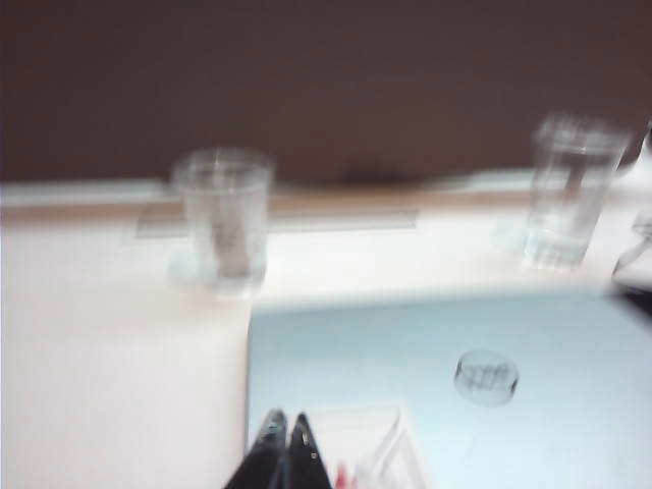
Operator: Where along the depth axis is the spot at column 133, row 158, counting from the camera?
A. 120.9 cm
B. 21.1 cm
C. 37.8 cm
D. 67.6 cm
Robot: D. 67.6 cm
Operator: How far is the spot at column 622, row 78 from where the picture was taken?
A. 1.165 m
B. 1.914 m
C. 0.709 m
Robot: C. 0.709 m
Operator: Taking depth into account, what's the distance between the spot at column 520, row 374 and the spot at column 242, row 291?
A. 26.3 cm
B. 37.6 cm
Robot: A. 26.3 cm
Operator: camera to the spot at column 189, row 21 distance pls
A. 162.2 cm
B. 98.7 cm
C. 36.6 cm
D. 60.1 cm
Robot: D. 60.1 cm
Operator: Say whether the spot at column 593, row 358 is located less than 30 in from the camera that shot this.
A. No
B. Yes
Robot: B. Yes
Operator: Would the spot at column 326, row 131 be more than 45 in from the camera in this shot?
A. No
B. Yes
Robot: A. No
